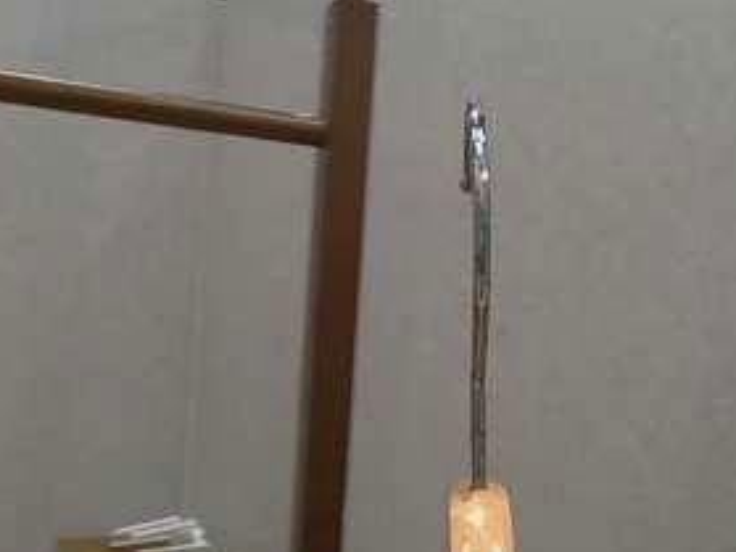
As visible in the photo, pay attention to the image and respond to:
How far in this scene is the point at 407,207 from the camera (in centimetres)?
214.6

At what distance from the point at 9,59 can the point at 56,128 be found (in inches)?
6.46

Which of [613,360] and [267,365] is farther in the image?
[267,365]

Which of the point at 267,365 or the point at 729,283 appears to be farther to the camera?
the point at 267,365

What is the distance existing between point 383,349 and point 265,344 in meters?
0.42

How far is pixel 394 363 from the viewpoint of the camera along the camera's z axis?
2.11 m

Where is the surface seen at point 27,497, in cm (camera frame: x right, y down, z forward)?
(-74.5, 48.9, 227.1)

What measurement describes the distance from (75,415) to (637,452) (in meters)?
1.29

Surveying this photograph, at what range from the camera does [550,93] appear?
73.46 inches

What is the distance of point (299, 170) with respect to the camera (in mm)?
2422

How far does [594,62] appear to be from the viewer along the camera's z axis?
1788 millimetres

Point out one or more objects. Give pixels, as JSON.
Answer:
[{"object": "metal hook", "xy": [473, 289]}]

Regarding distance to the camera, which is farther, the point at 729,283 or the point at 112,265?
the point at 112,265

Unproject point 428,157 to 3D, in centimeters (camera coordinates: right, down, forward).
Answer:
(12.4, -23.4, 211.3)

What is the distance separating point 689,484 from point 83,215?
146.9 centimetres

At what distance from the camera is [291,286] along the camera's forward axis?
2.43 metres

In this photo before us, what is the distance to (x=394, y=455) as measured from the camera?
2070 millimetres

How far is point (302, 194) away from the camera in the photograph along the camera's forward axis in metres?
2.43
